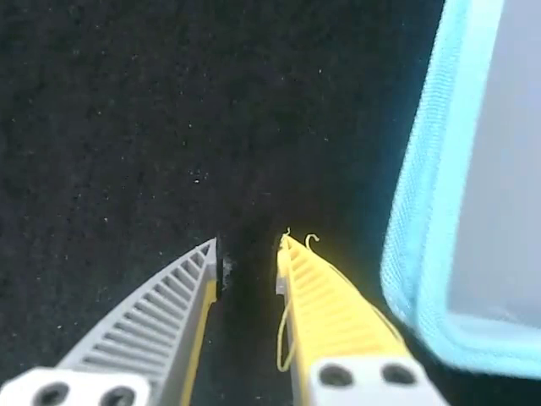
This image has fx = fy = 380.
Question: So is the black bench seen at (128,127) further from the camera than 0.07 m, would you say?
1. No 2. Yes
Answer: 2.

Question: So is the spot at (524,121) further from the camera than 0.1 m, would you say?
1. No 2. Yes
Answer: 2.

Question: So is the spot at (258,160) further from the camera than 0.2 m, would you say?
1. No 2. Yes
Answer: 1.

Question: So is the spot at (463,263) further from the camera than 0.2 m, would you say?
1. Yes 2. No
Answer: 2.

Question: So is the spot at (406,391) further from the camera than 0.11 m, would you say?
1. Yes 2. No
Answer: 2.

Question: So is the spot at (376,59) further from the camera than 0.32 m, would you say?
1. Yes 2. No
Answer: 2.

